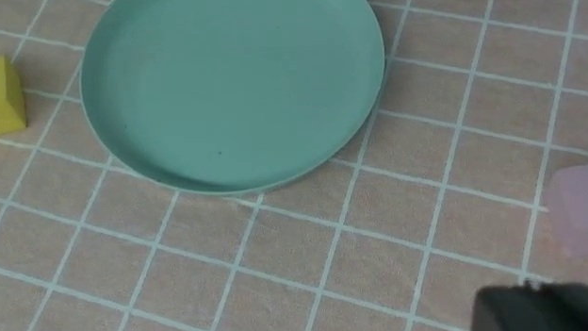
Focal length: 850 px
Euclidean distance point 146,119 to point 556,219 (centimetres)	24
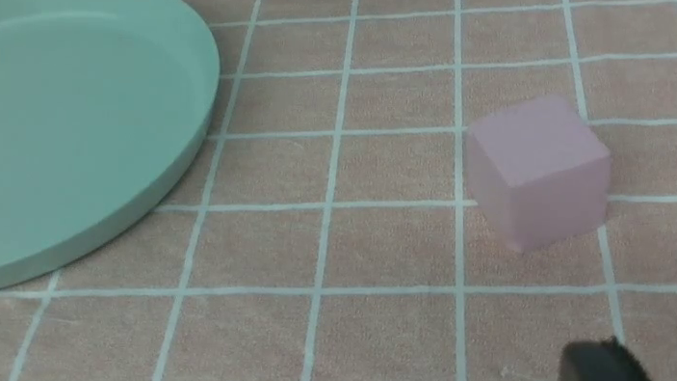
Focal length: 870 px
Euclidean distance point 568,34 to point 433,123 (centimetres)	8
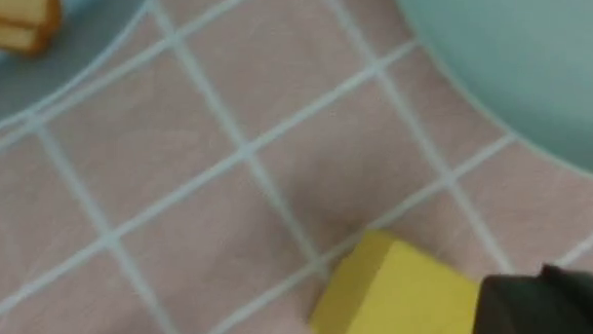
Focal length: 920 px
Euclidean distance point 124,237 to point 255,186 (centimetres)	4
